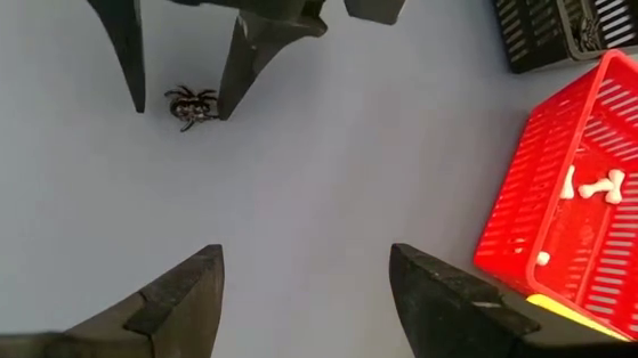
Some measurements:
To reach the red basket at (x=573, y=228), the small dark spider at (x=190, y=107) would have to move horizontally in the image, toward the right.
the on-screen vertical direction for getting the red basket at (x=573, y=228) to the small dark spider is up
